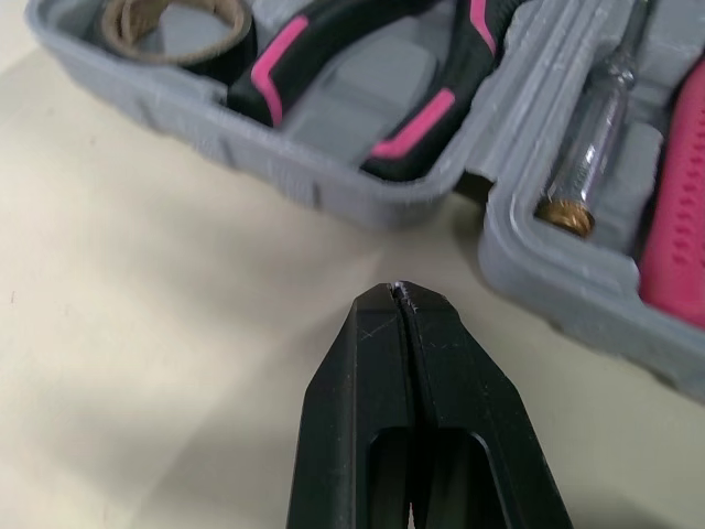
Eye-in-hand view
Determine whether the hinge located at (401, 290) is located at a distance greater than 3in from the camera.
yes
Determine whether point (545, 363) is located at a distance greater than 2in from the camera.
yes
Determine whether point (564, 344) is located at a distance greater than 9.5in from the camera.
no
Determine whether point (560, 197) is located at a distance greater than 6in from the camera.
no
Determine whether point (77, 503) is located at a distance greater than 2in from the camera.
yes
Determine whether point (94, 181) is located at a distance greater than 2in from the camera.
yes
